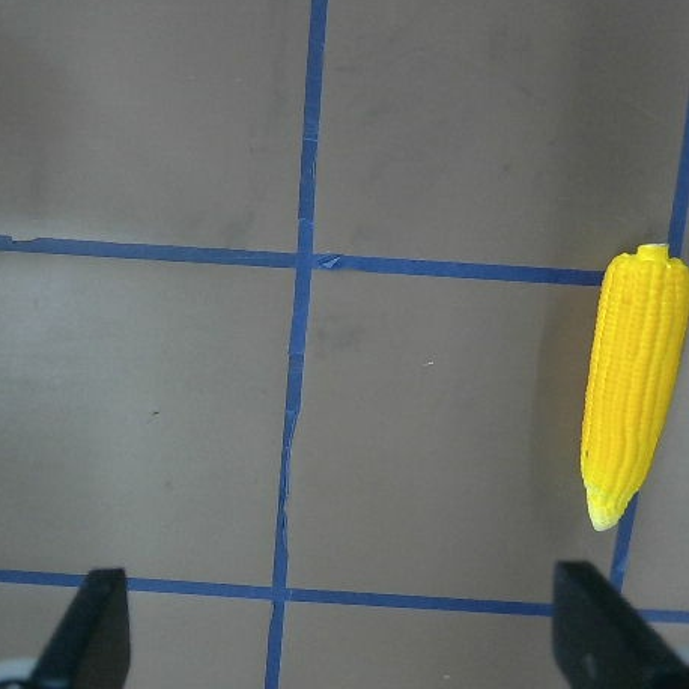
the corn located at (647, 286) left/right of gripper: Right.
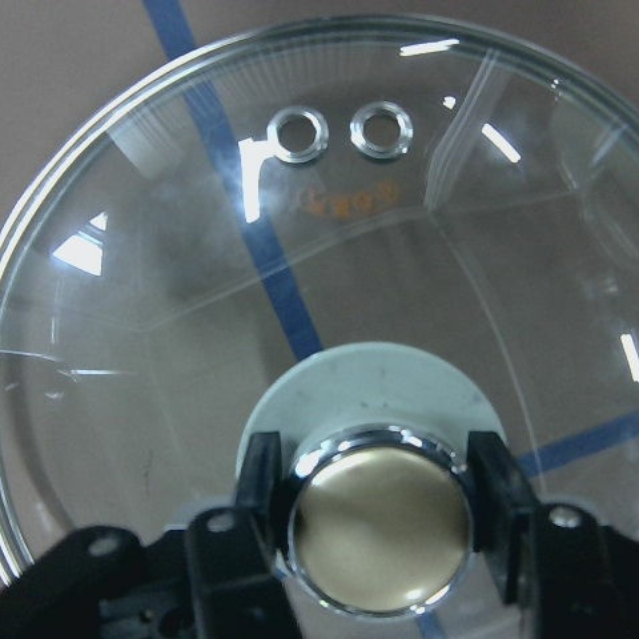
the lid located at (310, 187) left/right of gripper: Left.
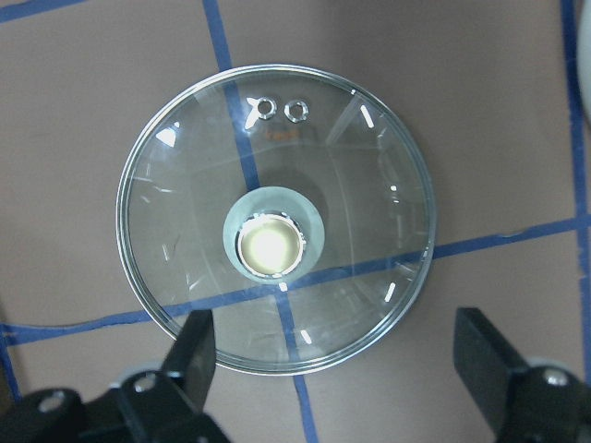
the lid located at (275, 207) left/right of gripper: Left.
